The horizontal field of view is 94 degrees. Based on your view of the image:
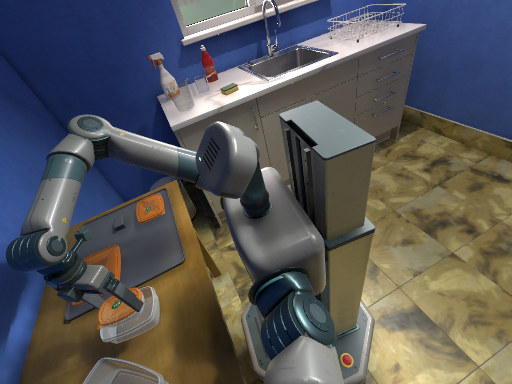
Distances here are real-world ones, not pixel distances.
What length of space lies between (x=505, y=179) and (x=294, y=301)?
82.59 inches

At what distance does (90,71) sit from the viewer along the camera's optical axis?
1503mm

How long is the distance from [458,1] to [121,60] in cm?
229.4

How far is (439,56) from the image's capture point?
74.32 inches

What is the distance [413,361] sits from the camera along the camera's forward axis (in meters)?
1.077

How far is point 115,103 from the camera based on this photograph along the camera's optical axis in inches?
65.06

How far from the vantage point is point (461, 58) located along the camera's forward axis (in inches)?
69.43

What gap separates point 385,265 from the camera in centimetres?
141.4

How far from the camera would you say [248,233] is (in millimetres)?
508

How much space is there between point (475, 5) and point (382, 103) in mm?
753

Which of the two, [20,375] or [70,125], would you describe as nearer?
[70,125]

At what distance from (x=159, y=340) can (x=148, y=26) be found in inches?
67.74

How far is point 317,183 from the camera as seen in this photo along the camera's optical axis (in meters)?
0.465

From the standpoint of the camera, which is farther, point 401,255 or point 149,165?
point 401,255

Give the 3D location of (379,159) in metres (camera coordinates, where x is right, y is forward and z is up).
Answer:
(1.075, 2.086, 0.283)

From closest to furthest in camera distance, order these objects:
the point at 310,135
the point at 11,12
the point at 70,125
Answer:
the point at 310,135 → the point at 70,125 → the point at 11,12

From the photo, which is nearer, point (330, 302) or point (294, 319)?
point (294, 319)

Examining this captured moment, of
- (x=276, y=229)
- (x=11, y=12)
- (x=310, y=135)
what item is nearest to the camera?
(x=310, y=135)

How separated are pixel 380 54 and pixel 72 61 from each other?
1964 millimetres

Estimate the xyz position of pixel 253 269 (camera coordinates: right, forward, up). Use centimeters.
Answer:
(-0.5, 46.4, -15.0)

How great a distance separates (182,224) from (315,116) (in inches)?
26.65

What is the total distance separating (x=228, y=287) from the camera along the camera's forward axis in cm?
152.5

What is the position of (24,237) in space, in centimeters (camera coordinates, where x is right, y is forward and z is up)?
(-43.6, 45.1, -8.6)
